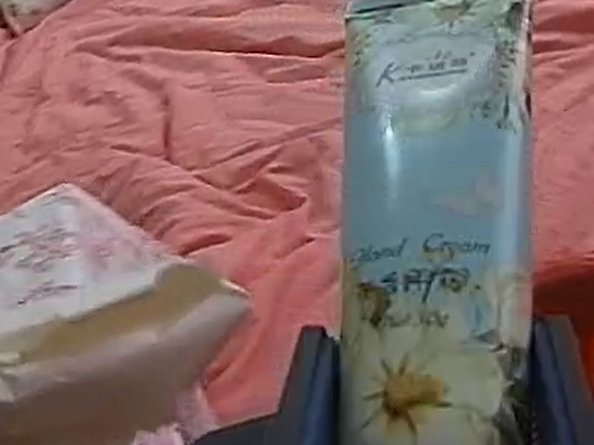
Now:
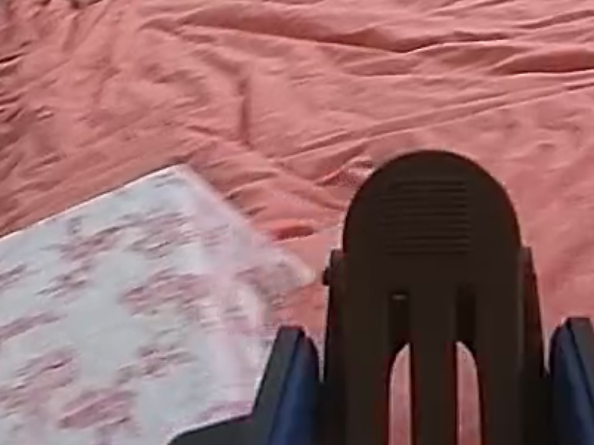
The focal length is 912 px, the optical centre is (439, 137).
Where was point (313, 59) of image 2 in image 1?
[234, 71]
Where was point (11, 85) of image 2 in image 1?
out of view
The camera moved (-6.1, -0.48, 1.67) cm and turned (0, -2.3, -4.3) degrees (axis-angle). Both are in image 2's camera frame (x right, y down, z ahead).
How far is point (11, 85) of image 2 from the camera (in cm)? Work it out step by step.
In image 1: out of view, so can't triangulate
Depth by eye ≈ 162.5 cm
